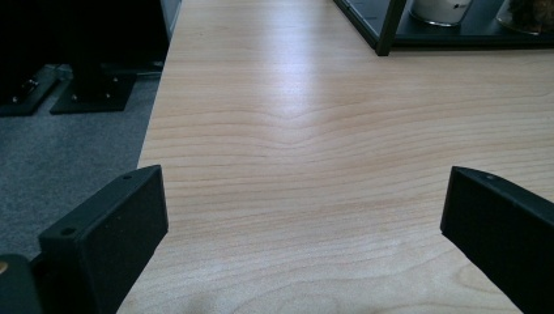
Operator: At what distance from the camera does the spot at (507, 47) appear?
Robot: 11.4 inches
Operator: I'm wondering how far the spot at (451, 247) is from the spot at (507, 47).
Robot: 10.6 inches
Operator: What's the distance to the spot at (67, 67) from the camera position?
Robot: 54.8 inches
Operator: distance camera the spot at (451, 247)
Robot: 5.2 inches
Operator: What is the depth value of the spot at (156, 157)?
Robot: 6.5 inches
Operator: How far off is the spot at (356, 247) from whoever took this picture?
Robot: 5.1 inches
